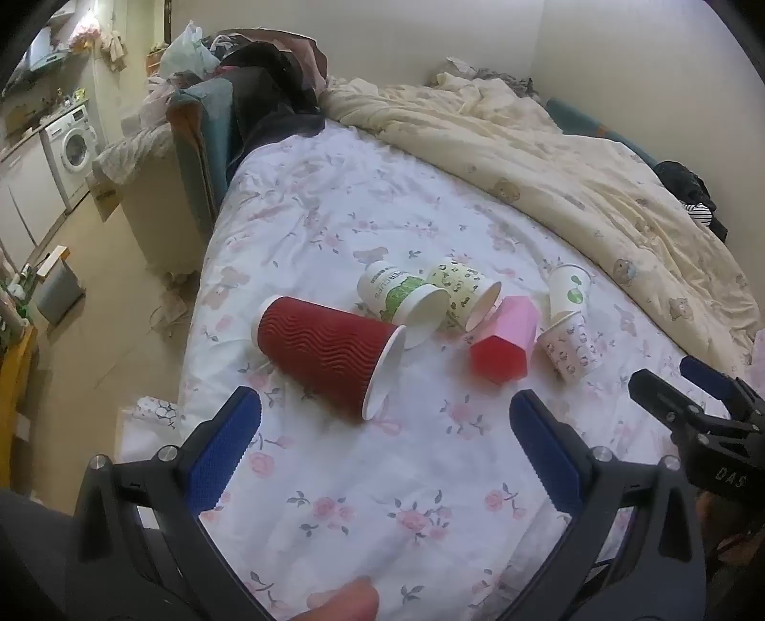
If someone named the wrong side of the white-green cup at (397, 294) for the white paper cup at (569, 292) from the camera's view, which side would the error say: left or right?
a. right b. left

b.

Which side of centre would the pink faceted cup at (507, 341) appear on in a copy of this photo wrongly mirrored left-to-right twice, right or left?
a. right b. left

a.

If a pointer moved straight across the picture from right to left, would it pass the red ribbed cup at (325, 355) before the white paper cup at (569, 292)?
a. no b. yes

a.

If the photo were rotated a quarter turn counterclockwise, would the kitty-print cup at (571, 349) end up nearer the top or bottom?
a. bottom b. top

b.

To guide a person at the camera from the yellow-patterned cup at (462, 292) to the red ribbed cup at (325, 355), do I say go left or right?
a. left b. right

a.

Would the pink faceted cup at (507, 341) sit on the right once the photo is rotated through 180 degrees?
a. no b. yes

a.

